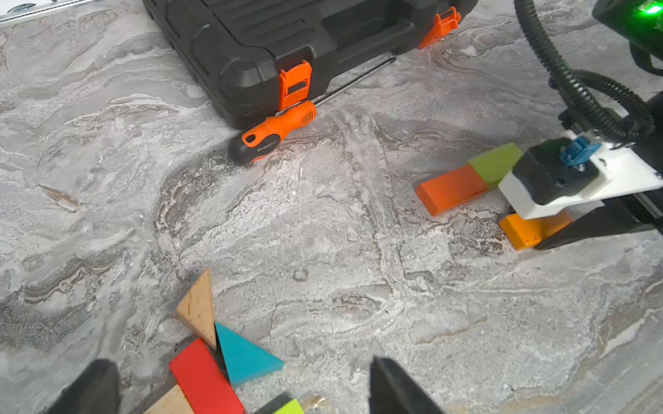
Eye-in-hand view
Input: Looking at this photo, what's the depth of the point at (413,401), in centimetres?
Output: The camera is 8.7 centimetres from the point at (413,401).
Input: What distance separates the point at (353,133) from the camera, in centimetres?
Output: That's 42.7 centimetres.
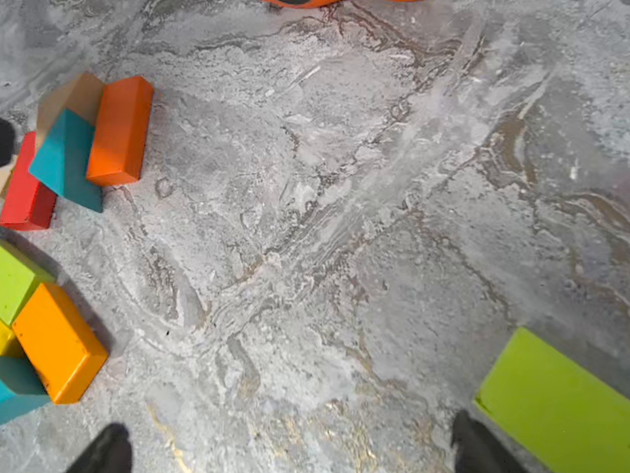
Input: Looking at this photo, what's the depth of the point at (458,132), in centimetres?
Output: The camera is 20.7 centimetres from the point at (458,132).
Input: What distance separates the point at (395,15) from the camera, in centimetres?
Output: That's 23.5 centimetres.
